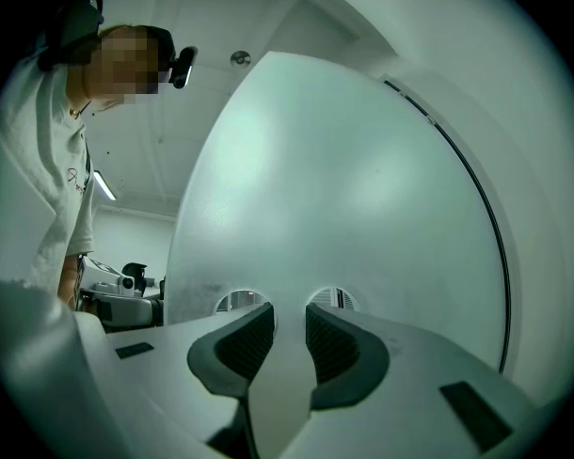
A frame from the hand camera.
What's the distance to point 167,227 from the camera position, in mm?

3868 millimetres

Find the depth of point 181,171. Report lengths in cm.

295.7 centimetres

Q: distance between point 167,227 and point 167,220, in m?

0.218 metres

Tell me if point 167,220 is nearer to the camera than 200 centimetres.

no

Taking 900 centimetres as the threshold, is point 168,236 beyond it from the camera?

no

